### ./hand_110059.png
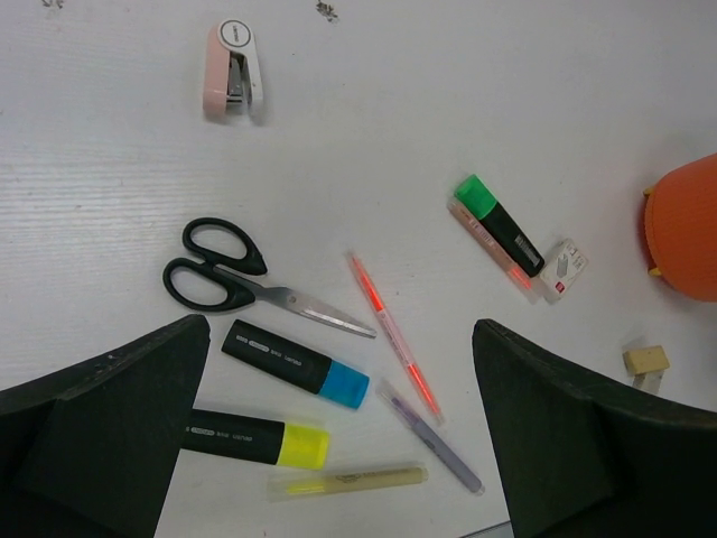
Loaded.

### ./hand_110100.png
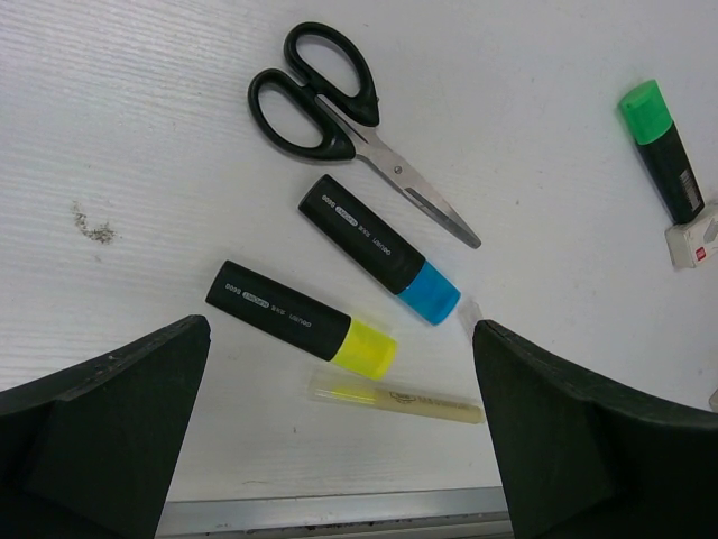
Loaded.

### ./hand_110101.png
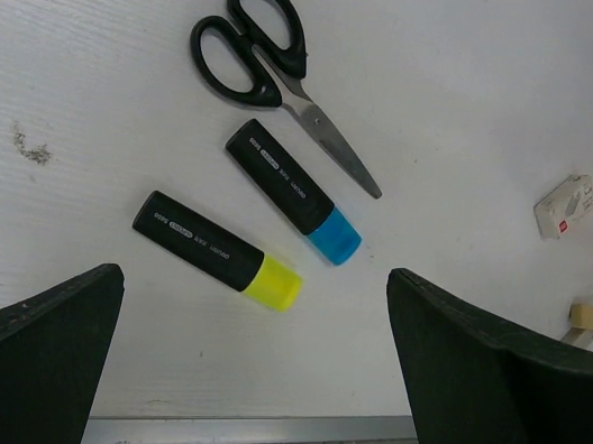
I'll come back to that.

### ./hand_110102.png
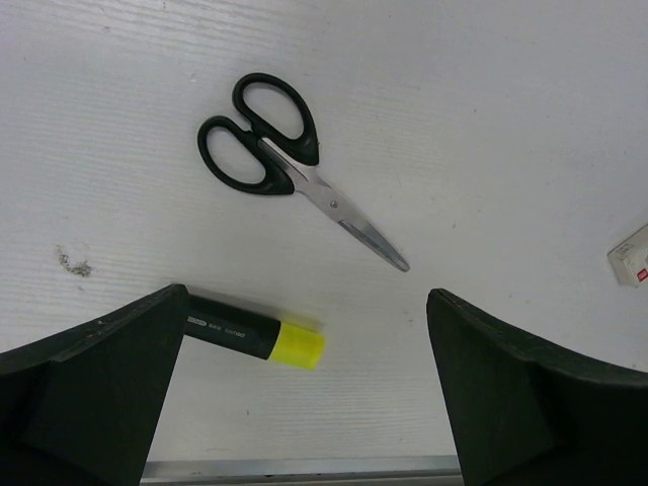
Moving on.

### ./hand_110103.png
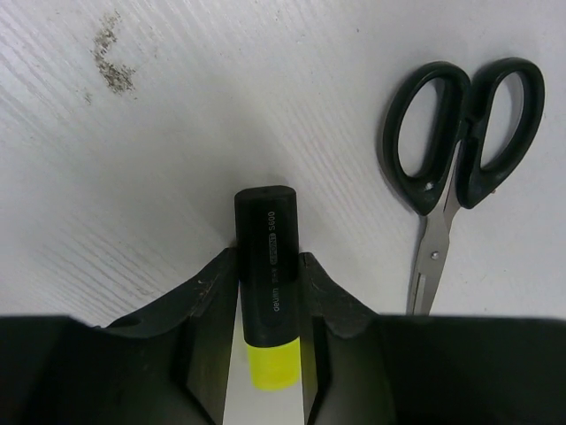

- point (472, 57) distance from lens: 5.0 inches
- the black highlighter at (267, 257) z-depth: 5.3 inches
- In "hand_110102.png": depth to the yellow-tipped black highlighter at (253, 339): 9.6 inches
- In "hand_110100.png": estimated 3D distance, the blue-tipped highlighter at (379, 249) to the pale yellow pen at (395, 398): 3.6 inches
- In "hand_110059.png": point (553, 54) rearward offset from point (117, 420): 14.1 inches
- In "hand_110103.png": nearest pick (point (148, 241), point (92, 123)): point (92, 123)
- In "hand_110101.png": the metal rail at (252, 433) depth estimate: 11.8 inches
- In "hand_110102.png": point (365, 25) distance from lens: 8.7 inches
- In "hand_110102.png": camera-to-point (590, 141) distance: 10.7 inches
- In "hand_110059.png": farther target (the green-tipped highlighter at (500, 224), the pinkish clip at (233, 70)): the green-tipped highlighter
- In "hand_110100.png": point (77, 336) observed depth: 8.1 inches
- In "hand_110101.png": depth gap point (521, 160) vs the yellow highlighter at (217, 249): 4.8 inches
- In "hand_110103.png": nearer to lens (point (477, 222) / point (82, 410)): point (82, 410)
